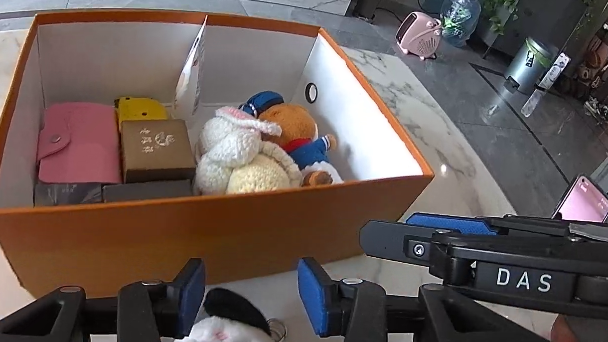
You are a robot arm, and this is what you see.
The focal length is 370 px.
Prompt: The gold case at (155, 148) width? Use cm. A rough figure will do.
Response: 6

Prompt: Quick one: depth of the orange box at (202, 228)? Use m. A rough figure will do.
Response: 0.21

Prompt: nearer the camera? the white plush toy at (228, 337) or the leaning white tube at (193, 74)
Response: white plush toy

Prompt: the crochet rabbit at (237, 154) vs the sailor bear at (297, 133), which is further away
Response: sailor bear

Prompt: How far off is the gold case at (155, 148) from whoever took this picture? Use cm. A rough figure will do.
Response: 30

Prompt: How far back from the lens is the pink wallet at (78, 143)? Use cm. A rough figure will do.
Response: 31

